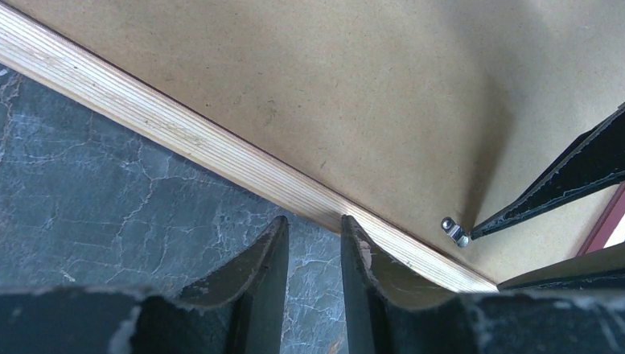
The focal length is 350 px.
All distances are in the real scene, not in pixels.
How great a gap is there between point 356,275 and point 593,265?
116 millimetres

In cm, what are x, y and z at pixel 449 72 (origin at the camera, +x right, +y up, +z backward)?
(6.4, 4.9, -16.3)

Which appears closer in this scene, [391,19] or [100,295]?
[100,295]

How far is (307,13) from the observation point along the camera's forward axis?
14.0 cm

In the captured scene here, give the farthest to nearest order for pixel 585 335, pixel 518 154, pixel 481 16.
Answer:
pixel 518 154 > pixel 481 16 > pixel 585 335

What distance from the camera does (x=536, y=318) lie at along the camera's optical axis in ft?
0.102

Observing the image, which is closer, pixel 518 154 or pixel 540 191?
pixel 540 191

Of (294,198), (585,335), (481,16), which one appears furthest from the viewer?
(481,16)

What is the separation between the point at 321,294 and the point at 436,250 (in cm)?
6.5

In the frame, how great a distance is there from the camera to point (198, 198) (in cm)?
15.0

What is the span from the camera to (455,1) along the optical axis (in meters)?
0.157

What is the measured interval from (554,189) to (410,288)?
0.101m

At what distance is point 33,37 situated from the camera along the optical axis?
0.113m

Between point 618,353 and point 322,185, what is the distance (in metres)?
0.128

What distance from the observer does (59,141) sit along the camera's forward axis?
0.130 meters

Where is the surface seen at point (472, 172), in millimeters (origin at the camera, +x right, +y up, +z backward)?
(83, 2, -179)

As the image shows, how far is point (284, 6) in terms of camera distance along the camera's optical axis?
5.39 inches

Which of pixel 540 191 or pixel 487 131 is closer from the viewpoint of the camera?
pixel 540 191

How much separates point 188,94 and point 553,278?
16.8cm

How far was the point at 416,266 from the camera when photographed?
170 mm

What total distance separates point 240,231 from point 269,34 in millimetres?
85

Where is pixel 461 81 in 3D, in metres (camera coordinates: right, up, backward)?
(0.072, 0.046, -0.166)

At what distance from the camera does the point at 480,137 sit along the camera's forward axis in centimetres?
17.6
